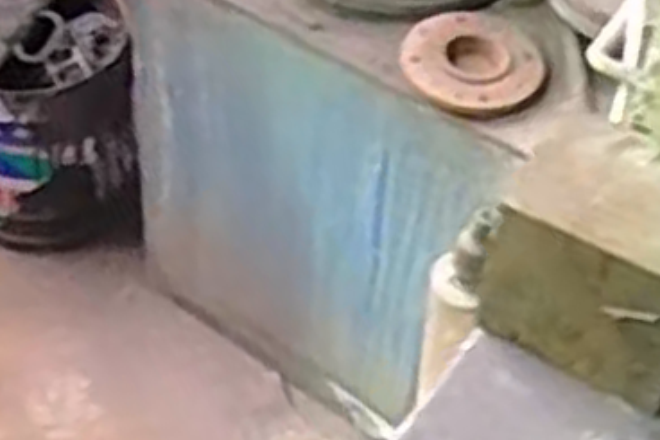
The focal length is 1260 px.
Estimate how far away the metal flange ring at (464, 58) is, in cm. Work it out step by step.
Opposite edges: (398, 63), (546, 63)
True span ≈ 13.7 cm
Span in pixels = 546 - 398 = 148 px
Depth = focal length · true span / span in pixels = 1260 · 13.7 / 148 = 116.6 cm
